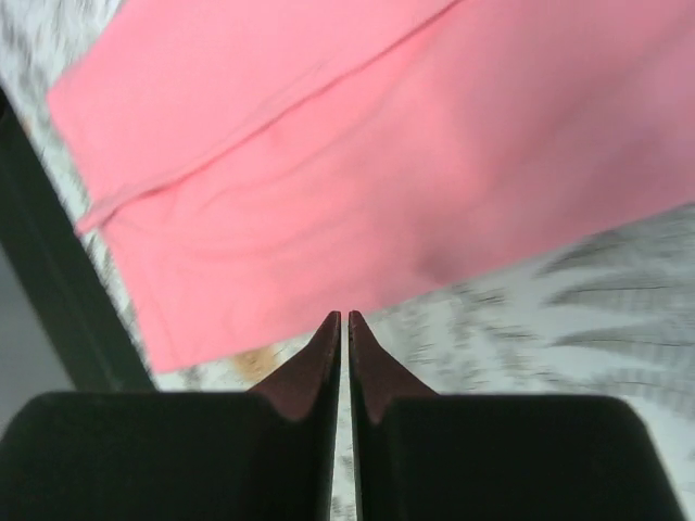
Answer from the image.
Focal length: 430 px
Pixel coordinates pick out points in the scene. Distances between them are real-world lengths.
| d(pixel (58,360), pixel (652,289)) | 451 millimeters |
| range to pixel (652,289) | 163 millimeters |
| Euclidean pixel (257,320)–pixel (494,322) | 139 millimeters |
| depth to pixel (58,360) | 387 millimeters |
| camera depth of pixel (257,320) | 261 millimeters |
